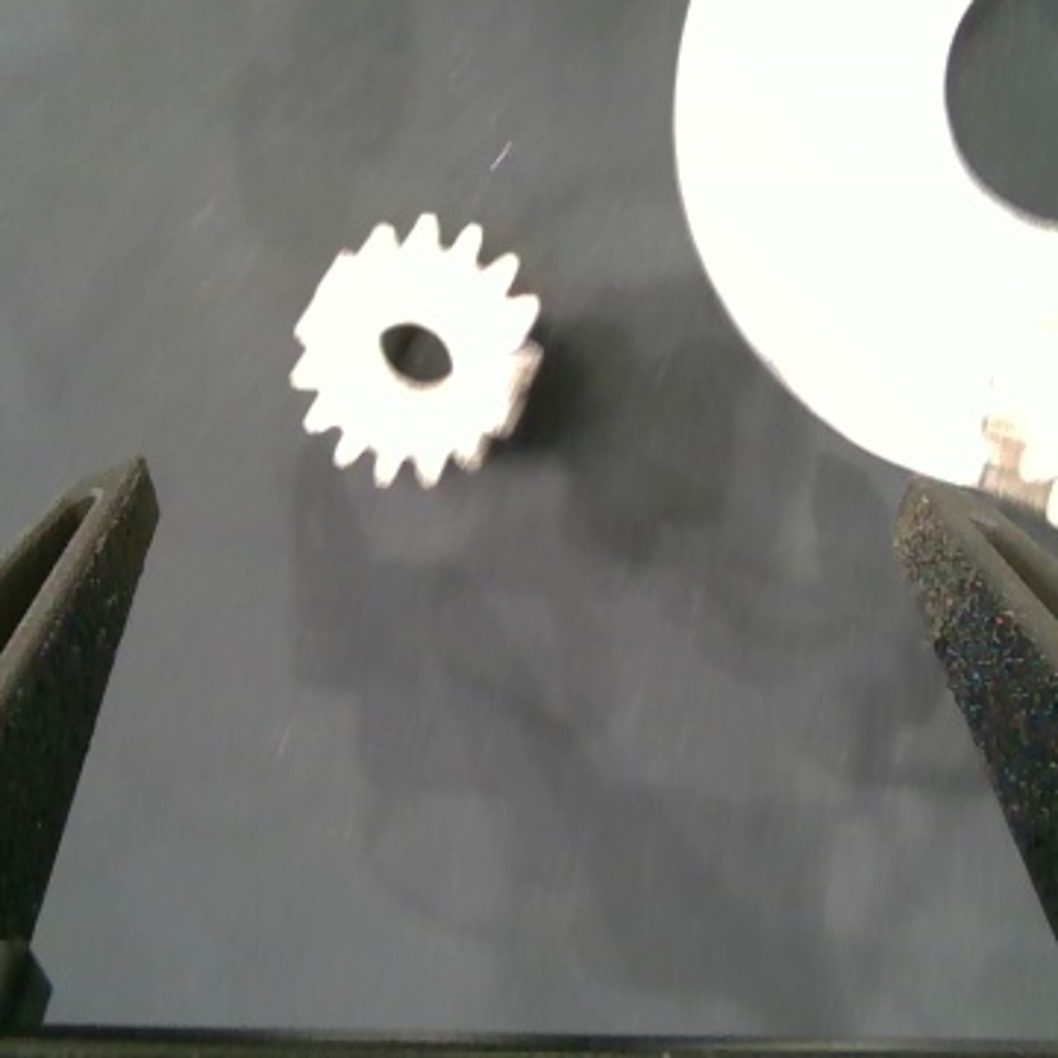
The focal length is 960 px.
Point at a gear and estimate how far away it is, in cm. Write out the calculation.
Location: (398, 283)
Edge pixels: (370, 451), (475, 227)
Size in pixels = √((475 − 370)² + (451 − 227)²) = 247 px
True size ≈ 4.3 cm
Depth = focal length × true size / size in pixels = 960 × 4.3 / 247 = 16.7 cm
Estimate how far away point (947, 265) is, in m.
0.17
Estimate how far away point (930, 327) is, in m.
0.17
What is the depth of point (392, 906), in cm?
21.6
